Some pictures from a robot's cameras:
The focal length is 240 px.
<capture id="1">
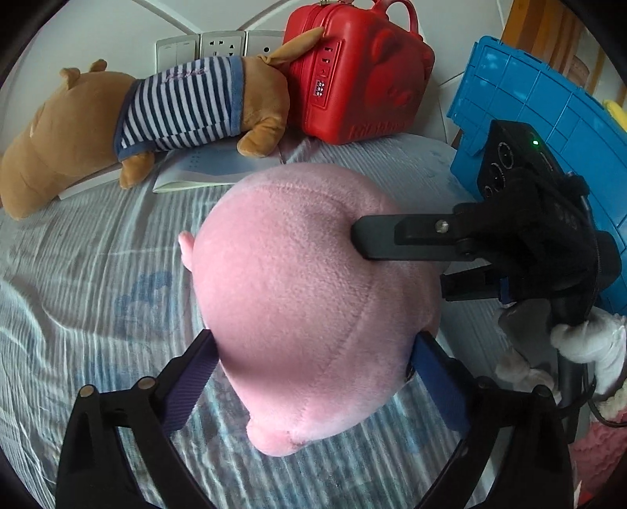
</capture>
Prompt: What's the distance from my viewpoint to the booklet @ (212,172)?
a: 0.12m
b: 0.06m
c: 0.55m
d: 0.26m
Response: d: 0.26m

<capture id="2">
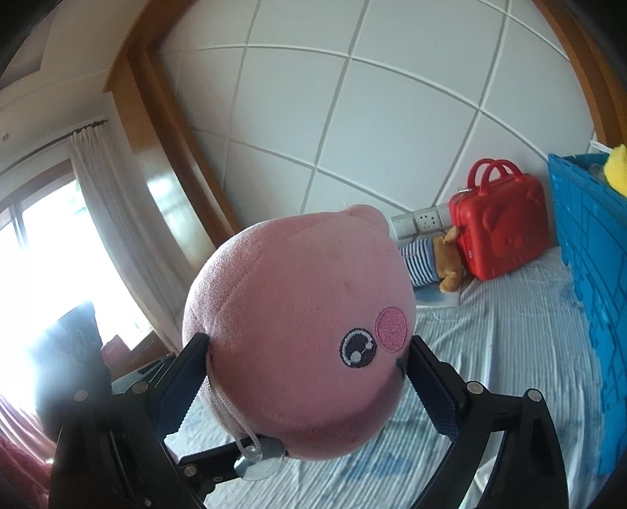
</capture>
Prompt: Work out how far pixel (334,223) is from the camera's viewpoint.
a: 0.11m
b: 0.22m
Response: a: 0.11m

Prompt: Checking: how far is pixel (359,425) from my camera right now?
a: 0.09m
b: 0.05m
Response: a: 0.09m

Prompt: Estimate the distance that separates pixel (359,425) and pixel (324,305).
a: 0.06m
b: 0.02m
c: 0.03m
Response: a: 0.06m

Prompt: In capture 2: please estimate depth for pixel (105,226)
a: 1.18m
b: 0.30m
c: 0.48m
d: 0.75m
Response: a: 1.18m

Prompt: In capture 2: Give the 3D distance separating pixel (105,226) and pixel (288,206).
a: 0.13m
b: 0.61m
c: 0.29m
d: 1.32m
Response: d: 1.32m

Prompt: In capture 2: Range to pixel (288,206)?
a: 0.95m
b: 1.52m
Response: a: 0.95m

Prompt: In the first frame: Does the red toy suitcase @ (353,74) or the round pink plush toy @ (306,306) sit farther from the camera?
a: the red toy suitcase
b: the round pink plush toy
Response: a: the red toy suitcase

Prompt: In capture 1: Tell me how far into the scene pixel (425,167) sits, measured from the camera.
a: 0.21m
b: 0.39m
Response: b: 0.39m

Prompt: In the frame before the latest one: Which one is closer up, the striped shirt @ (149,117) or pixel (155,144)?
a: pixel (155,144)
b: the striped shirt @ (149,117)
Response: b: the striped shirt @ (149,117)

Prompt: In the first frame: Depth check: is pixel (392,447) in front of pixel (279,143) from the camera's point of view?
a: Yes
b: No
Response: a: Yes

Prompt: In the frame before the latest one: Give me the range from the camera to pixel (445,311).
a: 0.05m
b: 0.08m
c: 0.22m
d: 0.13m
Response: c: 0.22m

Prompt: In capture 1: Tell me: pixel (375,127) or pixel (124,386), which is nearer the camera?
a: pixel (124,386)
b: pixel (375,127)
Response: a: pixel (124,386)

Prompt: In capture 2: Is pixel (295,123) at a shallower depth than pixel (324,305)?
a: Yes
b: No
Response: b: No

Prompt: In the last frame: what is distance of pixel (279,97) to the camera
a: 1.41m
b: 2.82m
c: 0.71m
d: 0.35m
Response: c: 0.71m

